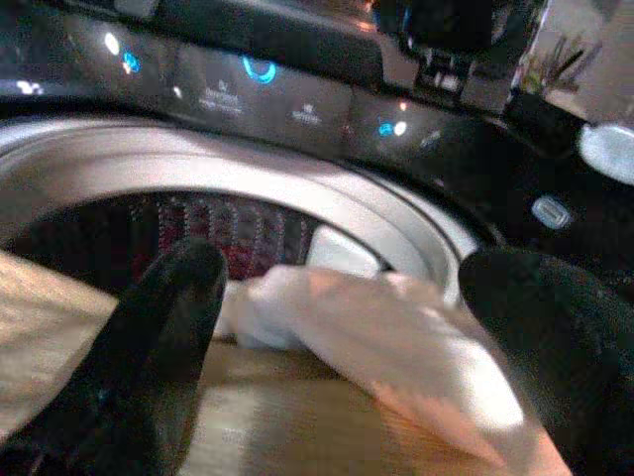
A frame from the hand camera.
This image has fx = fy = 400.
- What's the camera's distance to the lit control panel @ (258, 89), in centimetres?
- about 41.0 centimetres
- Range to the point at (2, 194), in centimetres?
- about 32.8 centimetres
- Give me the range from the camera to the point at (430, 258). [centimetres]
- about 42.3 centimetres
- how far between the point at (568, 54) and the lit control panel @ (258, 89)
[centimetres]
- about 105.0 centimetres
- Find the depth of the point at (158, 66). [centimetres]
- about 39.9 centimetres
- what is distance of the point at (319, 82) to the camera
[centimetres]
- about 40.5 centimetres
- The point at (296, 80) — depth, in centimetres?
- about 40.5 centimetres
